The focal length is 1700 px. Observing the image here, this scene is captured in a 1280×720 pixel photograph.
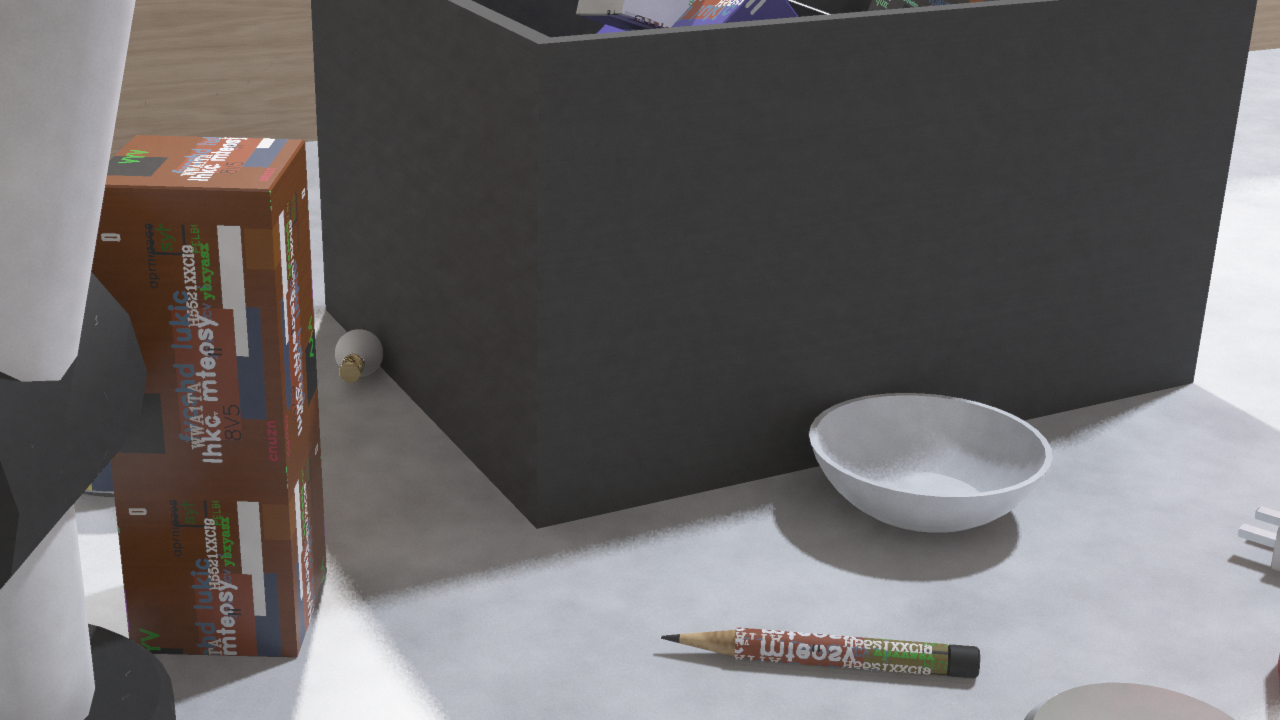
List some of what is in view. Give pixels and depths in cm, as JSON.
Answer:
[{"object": "box", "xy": [217, 394], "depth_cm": 62.0}, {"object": "bulb", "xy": [358, 355], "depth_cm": 90.0}]

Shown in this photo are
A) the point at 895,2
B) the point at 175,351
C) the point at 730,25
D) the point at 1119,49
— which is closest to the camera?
the point at 175,351

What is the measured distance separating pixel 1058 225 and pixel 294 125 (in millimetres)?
692

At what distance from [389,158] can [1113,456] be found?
395 millimetres

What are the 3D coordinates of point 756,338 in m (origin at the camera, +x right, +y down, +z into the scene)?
(0.054, -0.010, 0.787)

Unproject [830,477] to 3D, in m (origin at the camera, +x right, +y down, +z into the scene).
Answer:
(0.086, 0.053, 0.768)

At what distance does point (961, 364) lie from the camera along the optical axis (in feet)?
2.802

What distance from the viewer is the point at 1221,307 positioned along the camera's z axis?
3.459ft

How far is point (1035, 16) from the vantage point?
797 millimetres

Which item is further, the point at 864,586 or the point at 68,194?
the point at 864,586

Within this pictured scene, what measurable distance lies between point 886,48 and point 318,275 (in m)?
0.442

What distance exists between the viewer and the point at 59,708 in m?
0.549

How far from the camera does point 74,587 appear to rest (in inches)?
21.61

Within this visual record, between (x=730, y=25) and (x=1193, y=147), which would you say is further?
(x=1193, y=147)

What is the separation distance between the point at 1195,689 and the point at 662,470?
25.4 centimetres

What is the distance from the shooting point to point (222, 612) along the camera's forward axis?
2.151 ft

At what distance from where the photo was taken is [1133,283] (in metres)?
0.892

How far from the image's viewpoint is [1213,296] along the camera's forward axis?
42.22 inches
